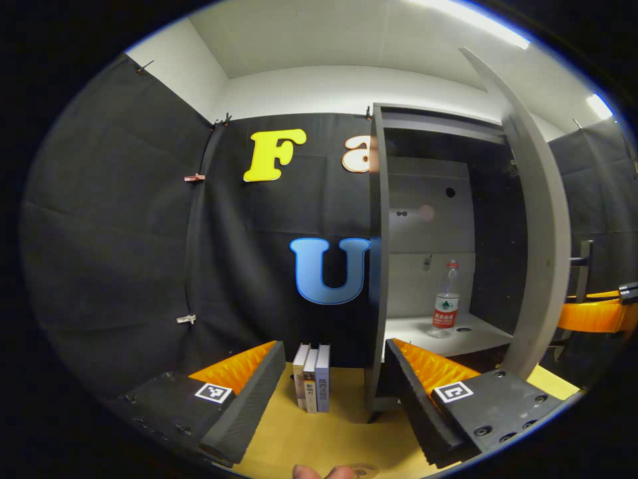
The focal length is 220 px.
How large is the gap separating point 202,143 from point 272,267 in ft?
2.612

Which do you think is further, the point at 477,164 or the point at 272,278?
the point at 272,278

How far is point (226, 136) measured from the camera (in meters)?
0.906

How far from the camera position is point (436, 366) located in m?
0.087

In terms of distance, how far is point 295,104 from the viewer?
3.123 feet

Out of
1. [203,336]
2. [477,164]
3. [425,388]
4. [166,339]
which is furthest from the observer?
[203,336]

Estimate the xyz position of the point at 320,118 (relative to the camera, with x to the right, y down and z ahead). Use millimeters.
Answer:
(-2, -685, 908)

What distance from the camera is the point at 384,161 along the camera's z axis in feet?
1.241

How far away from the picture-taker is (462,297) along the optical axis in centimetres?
59.1

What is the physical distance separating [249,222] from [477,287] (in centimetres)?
92.9

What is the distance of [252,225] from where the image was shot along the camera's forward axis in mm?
877

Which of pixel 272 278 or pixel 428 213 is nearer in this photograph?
pixel 428 213

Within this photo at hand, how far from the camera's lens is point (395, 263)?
2.088ft

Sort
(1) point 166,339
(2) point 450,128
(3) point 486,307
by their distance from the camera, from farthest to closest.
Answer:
(1) point 166,339
(3) point 486,307
(2) point 450,128

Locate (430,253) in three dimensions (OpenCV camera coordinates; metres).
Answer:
(0.365, 0.050, 0.626)

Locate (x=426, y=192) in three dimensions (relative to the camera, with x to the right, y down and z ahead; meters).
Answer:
(0.365, -0.184, 0.646)

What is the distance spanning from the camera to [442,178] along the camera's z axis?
0.639 meters

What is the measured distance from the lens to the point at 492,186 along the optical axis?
18.31 inches

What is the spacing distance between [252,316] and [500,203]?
104.5 centimetres

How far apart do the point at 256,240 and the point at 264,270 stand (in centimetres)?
14.7

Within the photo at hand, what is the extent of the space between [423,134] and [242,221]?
0.774 metres

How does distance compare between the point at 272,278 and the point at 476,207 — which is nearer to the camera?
the point at 476,207

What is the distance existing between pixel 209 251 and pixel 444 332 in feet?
3.123
